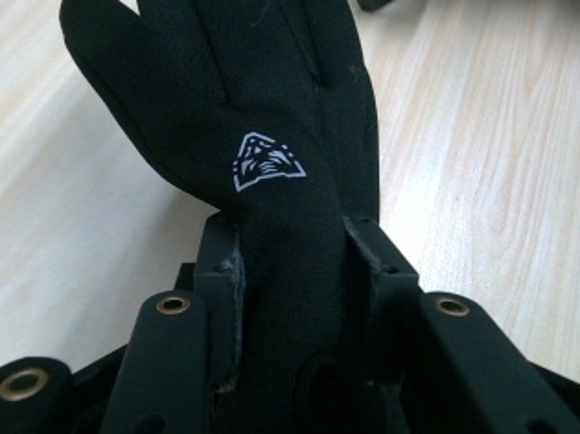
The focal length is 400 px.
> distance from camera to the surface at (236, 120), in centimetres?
10.6
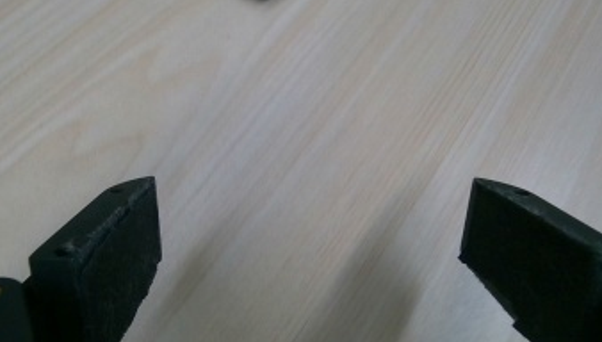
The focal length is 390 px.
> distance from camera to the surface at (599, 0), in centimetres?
17.7
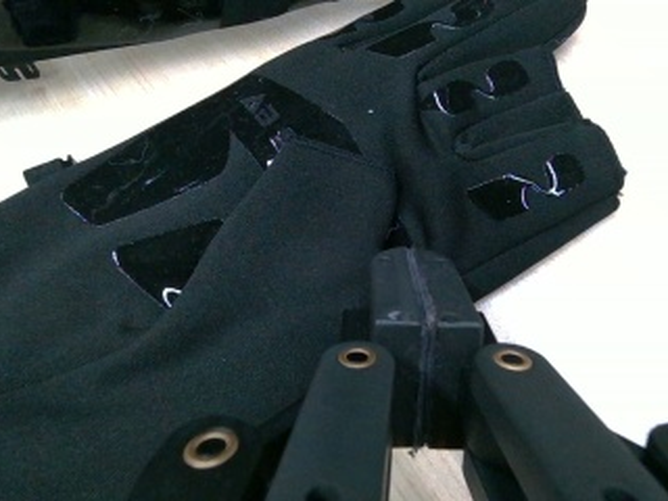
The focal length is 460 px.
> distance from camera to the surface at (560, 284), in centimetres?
10.8
